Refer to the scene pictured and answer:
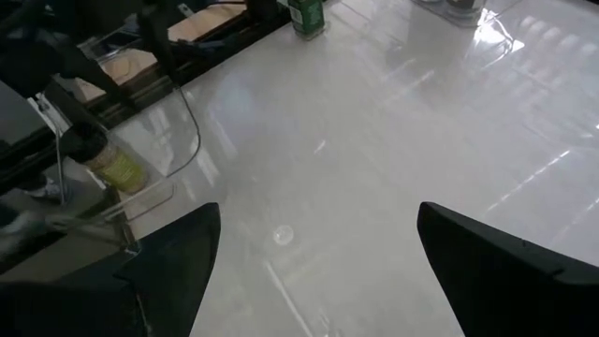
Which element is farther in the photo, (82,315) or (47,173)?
(47,173)

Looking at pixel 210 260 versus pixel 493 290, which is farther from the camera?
pixel 210 260

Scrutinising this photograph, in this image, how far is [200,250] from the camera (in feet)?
0.288

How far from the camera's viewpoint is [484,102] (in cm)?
39.6

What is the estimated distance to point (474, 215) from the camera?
0.327 m

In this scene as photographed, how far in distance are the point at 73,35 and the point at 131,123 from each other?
0.793 feet

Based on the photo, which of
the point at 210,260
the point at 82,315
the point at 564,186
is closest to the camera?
the point at 82,315

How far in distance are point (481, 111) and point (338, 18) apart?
0.299 metres

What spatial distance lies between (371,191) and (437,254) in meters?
0.271

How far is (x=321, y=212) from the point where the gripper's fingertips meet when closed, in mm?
255

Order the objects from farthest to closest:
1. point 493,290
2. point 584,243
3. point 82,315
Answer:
point 584,243 → point 493,290 → point 82,315

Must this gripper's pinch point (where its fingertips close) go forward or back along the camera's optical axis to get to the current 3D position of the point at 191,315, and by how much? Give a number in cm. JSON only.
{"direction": "back", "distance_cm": 2.5}

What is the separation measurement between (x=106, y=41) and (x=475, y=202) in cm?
51.7

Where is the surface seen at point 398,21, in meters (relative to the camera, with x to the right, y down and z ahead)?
(0.171, -0.247, 0.510)

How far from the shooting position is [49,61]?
26.8cm

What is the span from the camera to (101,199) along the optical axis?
43.1cm

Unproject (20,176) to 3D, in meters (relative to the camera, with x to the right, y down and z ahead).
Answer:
(-0.452, 0.015, 0.491)

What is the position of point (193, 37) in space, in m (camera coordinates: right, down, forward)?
(-0.204, -0.254, 0.593)

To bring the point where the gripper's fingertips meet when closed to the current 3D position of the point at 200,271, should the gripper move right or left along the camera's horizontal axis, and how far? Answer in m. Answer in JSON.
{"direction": "left", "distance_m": 0.039}

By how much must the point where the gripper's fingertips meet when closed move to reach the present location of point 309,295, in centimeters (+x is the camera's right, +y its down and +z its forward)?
(0.2, 11.5, 20.8)

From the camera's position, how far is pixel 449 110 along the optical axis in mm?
400

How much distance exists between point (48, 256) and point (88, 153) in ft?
0.578

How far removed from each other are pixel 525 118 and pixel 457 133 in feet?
0.276

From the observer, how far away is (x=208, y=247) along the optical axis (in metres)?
0.093

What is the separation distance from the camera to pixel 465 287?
0.083m

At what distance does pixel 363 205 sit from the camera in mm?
355

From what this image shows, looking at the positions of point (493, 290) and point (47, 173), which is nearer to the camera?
point (493, 290)
